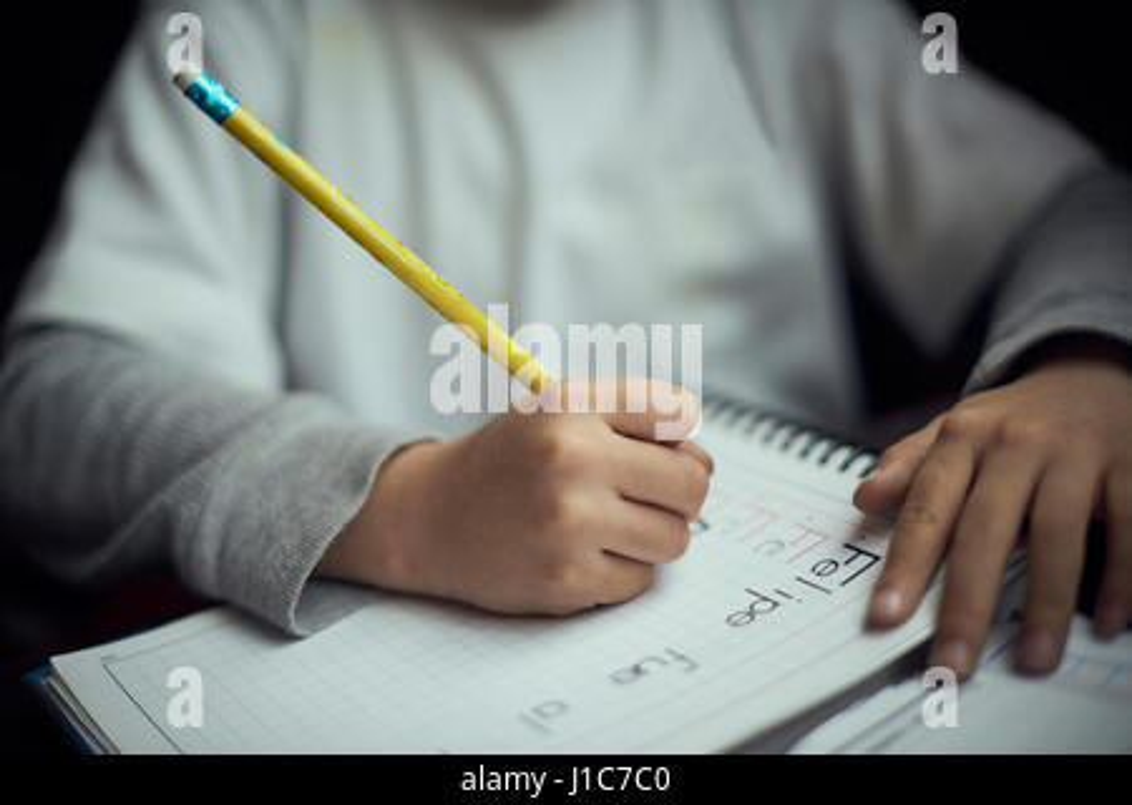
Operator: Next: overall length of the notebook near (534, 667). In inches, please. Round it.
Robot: 8
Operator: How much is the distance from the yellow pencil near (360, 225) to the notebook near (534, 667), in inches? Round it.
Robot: 4
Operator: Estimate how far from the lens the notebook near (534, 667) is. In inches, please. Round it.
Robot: 10
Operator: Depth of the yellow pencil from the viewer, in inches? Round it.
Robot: 10
